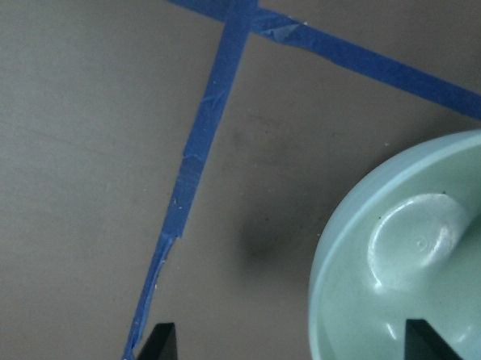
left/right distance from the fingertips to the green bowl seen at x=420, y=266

right 0.069 m

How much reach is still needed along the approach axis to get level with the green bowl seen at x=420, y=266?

0.031 m

